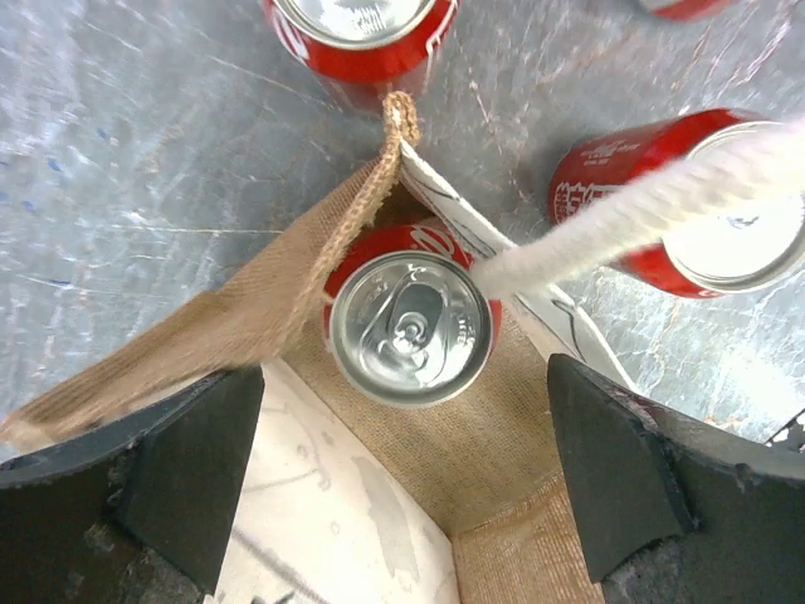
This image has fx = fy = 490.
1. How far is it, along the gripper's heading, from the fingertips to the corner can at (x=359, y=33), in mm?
68 mm
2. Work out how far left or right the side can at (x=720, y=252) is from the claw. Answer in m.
Right 0.103 m
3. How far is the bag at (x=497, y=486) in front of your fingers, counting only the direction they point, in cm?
2.4 cm
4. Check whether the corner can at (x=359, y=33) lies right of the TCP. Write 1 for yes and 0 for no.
0
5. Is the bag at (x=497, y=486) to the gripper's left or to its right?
Right
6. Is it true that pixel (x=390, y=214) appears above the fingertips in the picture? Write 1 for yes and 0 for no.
1
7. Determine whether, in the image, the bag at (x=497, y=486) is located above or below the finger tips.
Below
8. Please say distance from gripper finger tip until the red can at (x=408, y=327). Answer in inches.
0.5 in
